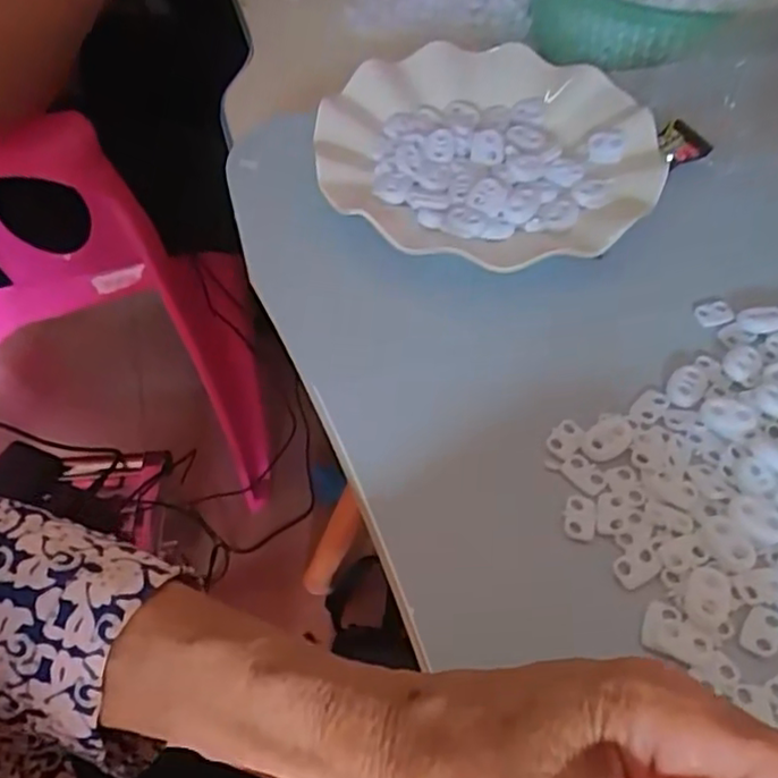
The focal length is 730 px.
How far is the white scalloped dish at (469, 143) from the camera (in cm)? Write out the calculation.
Edge pixels: (314, 156), (668, 165)
Real size ≈ 18.9 cm
Apparent size = √((668 − 314)² + (165 − 156)²) = 354 px
Depth = focal length × real size / apparent size = 730 × 18.9 / 354 = 39.0 cm
